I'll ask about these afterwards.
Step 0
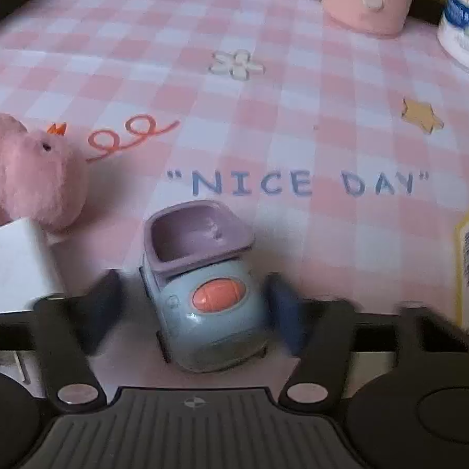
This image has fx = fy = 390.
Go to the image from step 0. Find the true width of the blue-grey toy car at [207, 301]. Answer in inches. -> 1.3 in or so.
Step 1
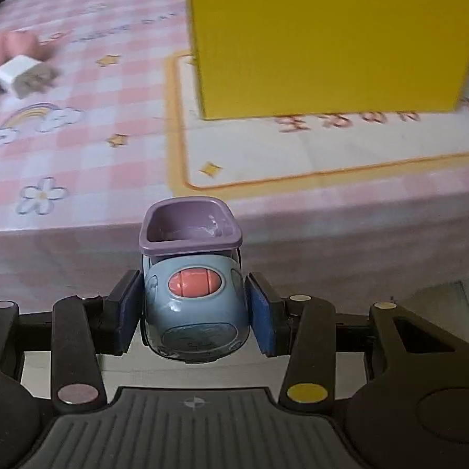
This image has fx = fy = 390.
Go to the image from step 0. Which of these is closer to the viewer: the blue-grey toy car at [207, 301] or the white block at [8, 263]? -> Looks like the blue-grey toy car.
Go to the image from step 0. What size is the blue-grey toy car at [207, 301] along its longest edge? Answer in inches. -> Maybe 2.3 in.
